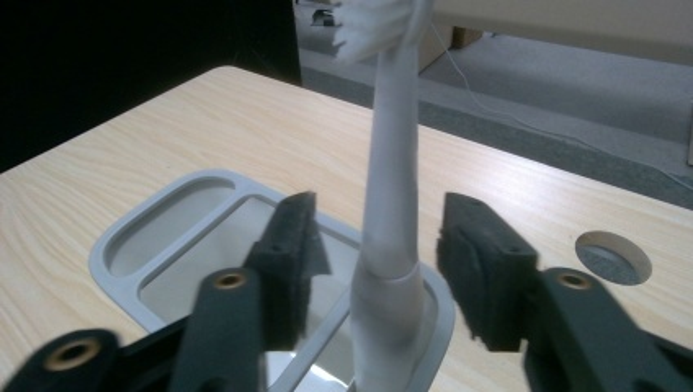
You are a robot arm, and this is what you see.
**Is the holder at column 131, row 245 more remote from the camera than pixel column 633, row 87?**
no

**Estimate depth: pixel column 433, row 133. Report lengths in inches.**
15.6 in

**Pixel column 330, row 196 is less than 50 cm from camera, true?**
yes

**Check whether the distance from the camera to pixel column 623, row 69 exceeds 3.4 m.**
no

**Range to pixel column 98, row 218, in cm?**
32.8 cm

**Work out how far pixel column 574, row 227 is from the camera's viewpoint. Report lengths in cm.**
29.1 cm

